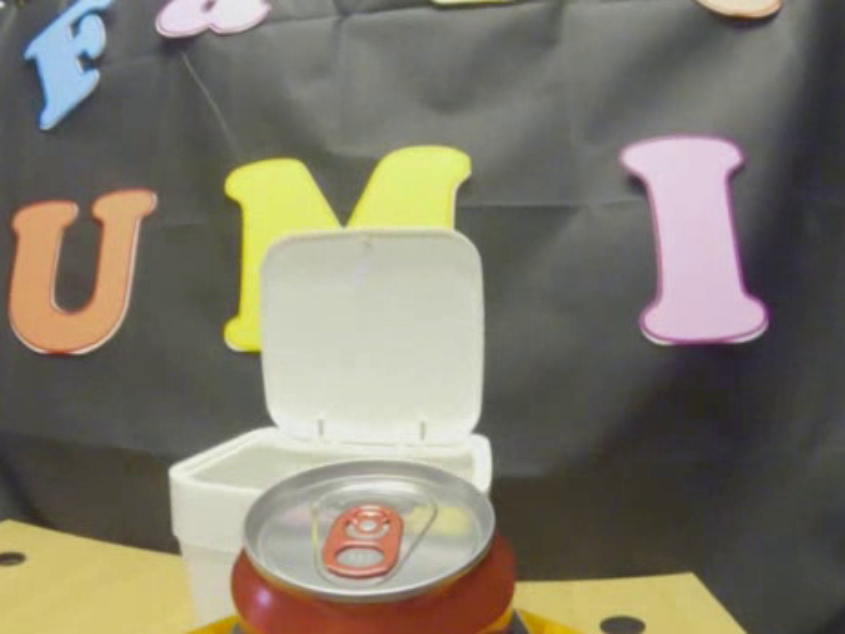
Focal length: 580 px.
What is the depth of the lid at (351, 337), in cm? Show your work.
Actual size ≈ 19.3 cm
Edges: (261, 337), (481, 337)
Size in the image = 481 - 261 = 220 px
Depth = focal length × actual size / size in the image = 580 × 19.3 / 220 = 50.9 cm
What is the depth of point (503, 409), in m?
0.72
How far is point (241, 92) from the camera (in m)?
0.81
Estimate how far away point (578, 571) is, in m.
0.73
